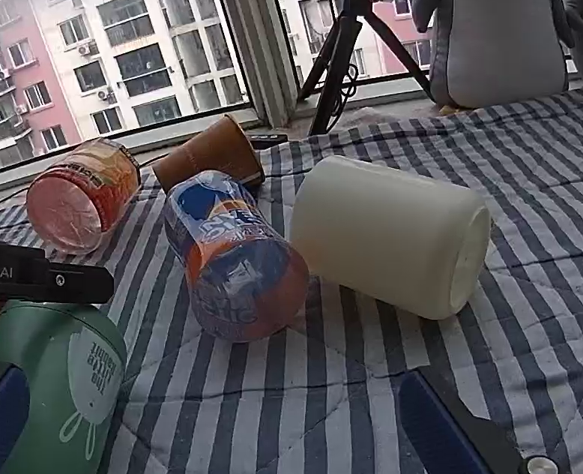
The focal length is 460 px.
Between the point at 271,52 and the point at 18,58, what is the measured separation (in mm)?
409

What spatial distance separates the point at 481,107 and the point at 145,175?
0.403m

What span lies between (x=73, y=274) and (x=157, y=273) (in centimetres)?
14.3

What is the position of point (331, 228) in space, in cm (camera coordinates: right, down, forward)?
(2.2, -0.5, 24.8)

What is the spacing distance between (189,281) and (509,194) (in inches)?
9.74

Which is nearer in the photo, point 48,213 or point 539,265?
point 539,265

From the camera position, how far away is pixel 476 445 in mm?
80

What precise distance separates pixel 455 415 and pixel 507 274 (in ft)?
0.647

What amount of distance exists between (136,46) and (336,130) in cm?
32.5

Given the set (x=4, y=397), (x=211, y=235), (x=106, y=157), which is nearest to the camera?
(x=4, y=397)

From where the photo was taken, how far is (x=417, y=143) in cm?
43.7

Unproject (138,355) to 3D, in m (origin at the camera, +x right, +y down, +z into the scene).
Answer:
(-0.092, 0.073, 0.266)

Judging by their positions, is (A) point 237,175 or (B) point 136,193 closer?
(A) point 237,175

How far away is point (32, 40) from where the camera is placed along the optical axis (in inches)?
23.25

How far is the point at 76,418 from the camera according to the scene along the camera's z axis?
6.90 inches

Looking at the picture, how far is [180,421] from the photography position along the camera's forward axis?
0.713ft

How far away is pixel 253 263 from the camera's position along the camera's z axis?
9.34 inches

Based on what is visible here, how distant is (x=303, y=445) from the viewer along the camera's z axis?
19.4 centimetres

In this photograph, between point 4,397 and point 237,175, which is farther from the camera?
point 237,175

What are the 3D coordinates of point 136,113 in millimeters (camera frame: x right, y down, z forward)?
(-235, -191, 667)

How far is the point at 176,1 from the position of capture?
0.573 metres

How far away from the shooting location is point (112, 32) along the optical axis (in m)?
0.593

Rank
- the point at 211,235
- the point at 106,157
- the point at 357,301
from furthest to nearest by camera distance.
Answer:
1. the point at 106,157
2. the point at 357,301
3. the point at 211,235
